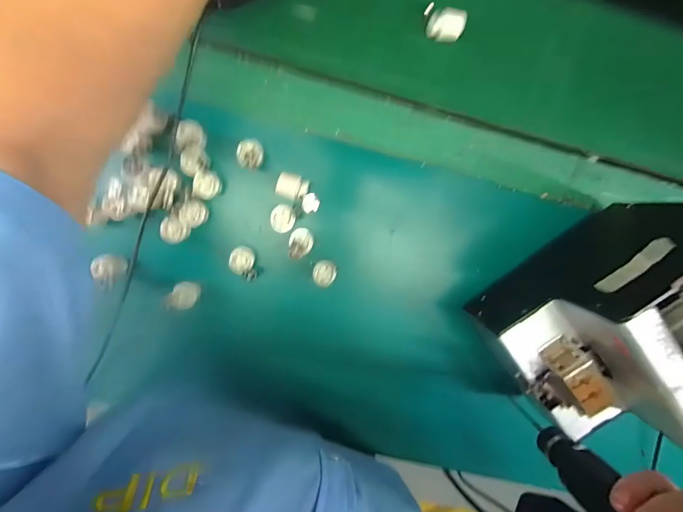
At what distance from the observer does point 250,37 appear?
1.089 ft

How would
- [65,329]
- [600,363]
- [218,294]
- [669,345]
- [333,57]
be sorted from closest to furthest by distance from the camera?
[65,329] < [669,345] < [600,363] < [333,57] < [218,294]

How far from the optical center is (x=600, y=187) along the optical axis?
36.4 centimetres

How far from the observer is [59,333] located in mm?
172

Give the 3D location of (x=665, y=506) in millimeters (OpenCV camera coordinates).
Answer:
(168, 130, 185)

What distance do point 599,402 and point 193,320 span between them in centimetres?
37.4

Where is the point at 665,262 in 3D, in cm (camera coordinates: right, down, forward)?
(21.6, 0.4, 23.8)

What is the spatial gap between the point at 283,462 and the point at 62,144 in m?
0.227

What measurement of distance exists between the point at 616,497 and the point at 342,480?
164 mm

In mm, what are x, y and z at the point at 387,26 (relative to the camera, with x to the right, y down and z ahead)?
(44, -219, 339)

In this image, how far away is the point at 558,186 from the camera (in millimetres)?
353

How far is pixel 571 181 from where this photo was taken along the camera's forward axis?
0.360 metres

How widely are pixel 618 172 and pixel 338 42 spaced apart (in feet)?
1.019

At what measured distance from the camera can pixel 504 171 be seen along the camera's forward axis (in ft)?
1.162

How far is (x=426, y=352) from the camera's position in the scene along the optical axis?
1.432ft

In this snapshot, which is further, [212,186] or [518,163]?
[518,163]

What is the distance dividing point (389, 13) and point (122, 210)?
30.2 cm

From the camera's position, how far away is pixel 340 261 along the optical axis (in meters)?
0.465

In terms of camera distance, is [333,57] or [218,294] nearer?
[333,57]

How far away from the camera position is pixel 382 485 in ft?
0.961

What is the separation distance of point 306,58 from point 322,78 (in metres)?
0.038

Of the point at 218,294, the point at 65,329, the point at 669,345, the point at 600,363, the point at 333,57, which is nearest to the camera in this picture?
the point at 65,329

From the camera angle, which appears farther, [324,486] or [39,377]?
[324,486]
